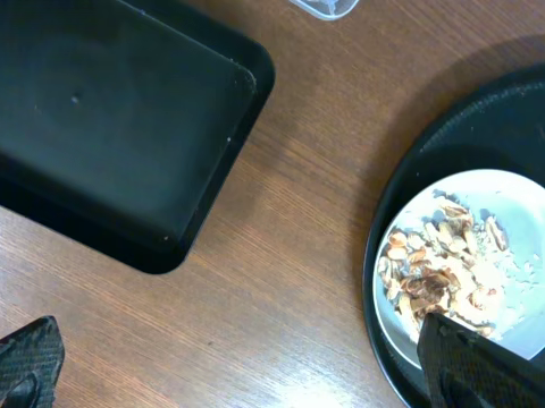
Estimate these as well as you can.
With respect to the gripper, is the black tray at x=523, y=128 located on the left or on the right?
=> Right
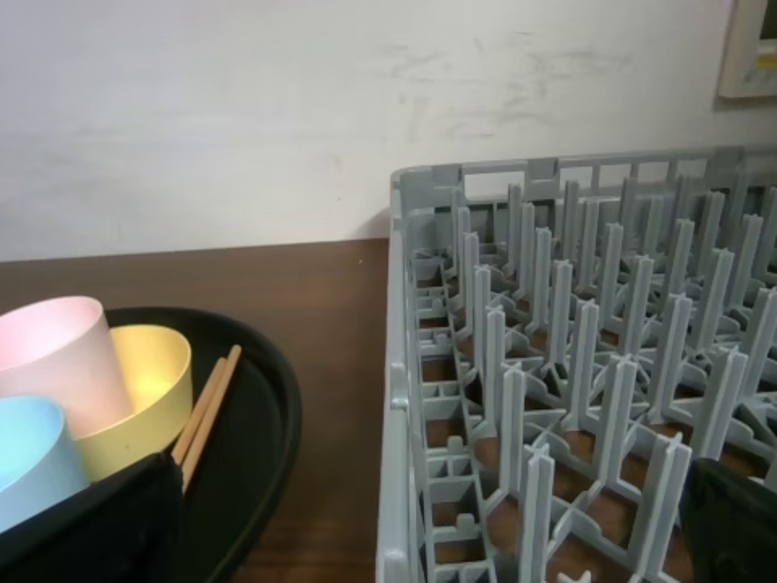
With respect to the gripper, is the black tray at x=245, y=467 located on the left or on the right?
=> Left
